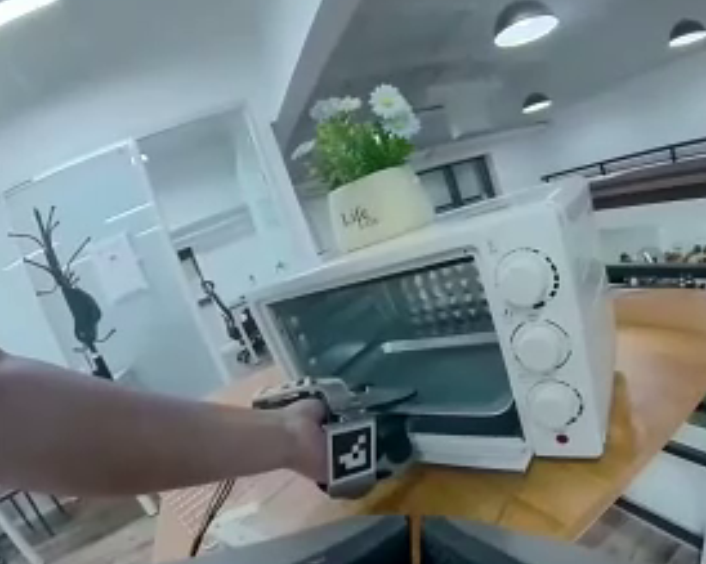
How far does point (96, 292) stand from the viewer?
289.8 centimetres

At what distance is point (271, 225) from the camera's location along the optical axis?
145.37 inches

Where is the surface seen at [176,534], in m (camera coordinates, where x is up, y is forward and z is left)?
(-0.371, 0.503, 0.281)

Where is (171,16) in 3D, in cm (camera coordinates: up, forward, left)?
(216.2, 282.0, 152.5)

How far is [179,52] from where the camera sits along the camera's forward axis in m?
2.931

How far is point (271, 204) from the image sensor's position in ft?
11.384

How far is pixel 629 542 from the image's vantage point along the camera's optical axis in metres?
0.817

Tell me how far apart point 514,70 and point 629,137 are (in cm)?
200.6

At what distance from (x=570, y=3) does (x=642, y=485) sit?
15.317ft

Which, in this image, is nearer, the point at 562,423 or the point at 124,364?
the point at 562,423

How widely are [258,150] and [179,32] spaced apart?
120.2cm

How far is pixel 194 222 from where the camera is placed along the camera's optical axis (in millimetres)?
3697

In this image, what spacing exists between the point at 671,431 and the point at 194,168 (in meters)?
3.957

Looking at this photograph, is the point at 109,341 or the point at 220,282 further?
the point at 220,282

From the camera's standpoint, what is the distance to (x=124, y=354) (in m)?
2.954

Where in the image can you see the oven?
(449, 312)

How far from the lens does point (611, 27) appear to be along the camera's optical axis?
3700 mm
